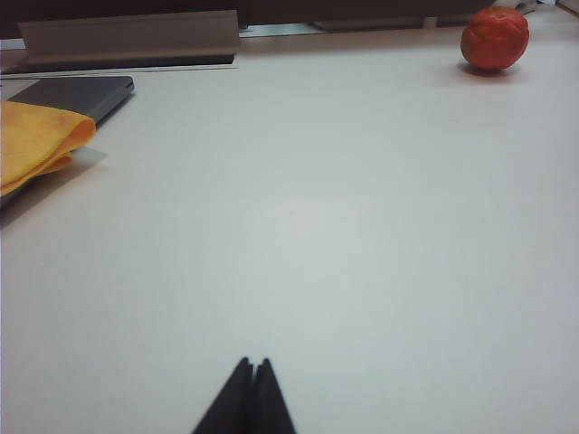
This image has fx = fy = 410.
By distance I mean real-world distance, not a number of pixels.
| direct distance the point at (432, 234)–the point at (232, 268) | 14.6 cm |
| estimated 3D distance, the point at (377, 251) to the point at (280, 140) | 18.4 cm |
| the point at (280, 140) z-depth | 42.3 cm |
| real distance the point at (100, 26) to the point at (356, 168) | 55.1 cm |
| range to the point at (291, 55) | 63.2 cm |
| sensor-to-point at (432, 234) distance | 29.8 cm |
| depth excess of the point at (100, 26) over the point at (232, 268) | 39.3 cm |
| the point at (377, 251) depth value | 28.8 cm |
